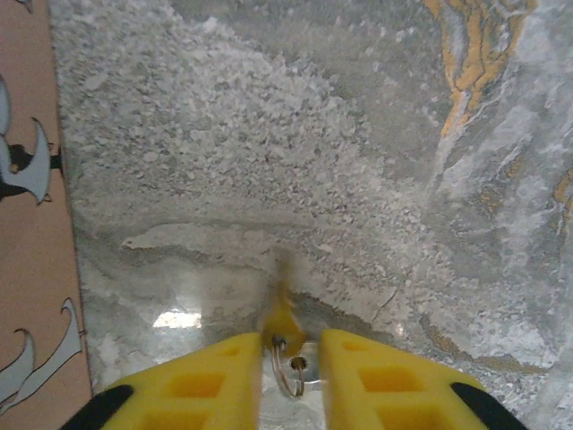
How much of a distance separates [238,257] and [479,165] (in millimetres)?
63

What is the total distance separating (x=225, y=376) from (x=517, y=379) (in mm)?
83

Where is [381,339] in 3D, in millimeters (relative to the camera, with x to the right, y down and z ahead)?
(26, 34, 95)

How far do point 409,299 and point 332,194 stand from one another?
3.5 cm

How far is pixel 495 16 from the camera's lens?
0.07m

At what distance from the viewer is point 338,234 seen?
3.47 inches

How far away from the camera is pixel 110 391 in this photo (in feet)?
0.21

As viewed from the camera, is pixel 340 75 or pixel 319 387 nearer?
pixel 340 75

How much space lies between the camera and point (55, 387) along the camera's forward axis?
3.34 inches

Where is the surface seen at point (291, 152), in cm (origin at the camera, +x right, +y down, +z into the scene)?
(0.1, -1.5, 8.3)

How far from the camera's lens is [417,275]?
0.09m

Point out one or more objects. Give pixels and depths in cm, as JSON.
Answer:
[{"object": "key", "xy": [279, 309], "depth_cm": 9.4}]

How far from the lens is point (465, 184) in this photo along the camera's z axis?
3.31 inches

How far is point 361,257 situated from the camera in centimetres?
8.9

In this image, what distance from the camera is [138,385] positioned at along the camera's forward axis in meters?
0.07
